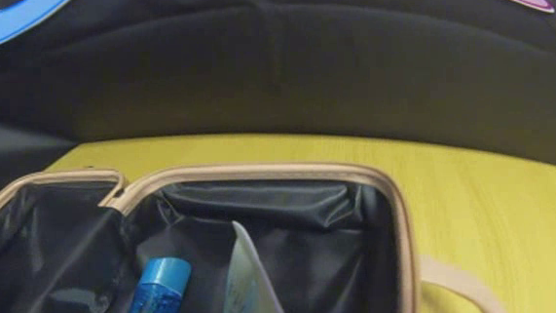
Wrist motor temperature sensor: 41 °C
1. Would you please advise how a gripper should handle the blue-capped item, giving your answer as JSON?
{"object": "blue-capped item", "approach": "from above, clear of the case's rim", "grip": "gentle but firm, around the sides", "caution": "avoid squeezing hard or catching the dark lining"}
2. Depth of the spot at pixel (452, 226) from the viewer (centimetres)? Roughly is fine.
Approx. 25 cm
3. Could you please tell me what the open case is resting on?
The open case is resting on a yellowish wood-look surface.
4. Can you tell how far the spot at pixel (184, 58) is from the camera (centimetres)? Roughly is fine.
Approx. 34 cm
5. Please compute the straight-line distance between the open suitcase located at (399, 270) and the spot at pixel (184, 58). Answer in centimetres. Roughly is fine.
Approx. 33 cm
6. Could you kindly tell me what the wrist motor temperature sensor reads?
It reads 41 °C.
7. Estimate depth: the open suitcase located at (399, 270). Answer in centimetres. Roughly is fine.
Approx. 15 cm
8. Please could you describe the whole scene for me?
An open case with a shiny black lining and a tan or pinkish trim sits on a yellowish surface. Inside it are a blue-capped item and a pale, pointed object. Behind the surface is a dark backdrop, with parts of a blue object and a pinkish-purple object showing at the top corners.
